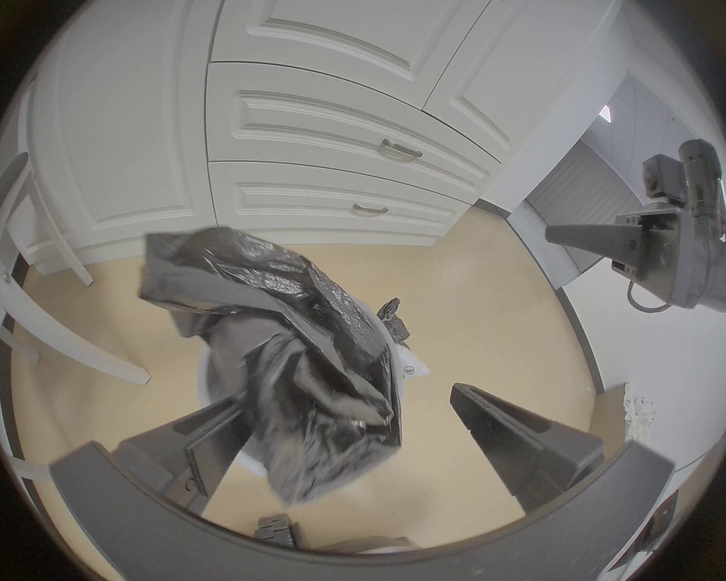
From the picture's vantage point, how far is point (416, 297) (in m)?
0.655

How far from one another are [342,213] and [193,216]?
1.261ft

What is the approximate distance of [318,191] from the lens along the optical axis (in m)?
0.436

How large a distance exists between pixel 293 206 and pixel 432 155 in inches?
14.65

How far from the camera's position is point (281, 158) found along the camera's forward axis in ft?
1.084

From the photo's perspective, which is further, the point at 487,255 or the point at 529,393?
the point at 487,255

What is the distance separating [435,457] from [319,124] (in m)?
0.798

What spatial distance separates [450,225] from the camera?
73.1 cm

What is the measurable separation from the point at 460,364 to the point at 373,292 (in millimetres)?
375

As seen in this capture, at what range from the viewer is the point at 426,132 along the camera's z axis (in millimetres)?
358

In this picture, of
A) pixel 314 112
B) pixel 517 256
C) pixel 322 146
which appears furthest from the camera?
pixel 517 256

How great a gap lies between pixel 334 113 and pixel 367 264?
0.443 metres

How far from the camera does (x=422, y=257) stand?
0.794 meters

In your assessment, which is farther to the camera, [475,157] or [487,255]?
[487,255]

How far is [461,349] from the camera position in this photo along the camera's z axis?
0.611 meters

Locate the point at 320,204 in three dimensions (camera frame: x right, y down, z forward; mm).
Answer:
(-106, -222, 470)

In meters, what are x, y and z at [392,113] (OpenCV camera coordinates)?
(0.060, -0.357, 0.305)

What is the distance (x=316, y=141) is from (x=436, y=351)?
62.7 centimetres

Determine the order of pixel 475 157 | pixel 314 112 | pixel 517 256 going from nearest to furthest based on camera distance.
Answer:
pixel 314 112, pixel 475 157, pixel 517 256

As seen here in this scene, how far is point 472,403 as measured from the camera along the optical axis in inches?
2.81

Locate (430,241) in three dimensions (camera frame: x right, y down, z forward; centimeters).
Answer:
(29.4, -21.4, 81.0)

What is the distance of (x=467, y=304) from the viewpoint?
0.747 m

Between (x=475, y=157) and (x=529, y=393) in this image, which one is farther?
(x=529, y=393)
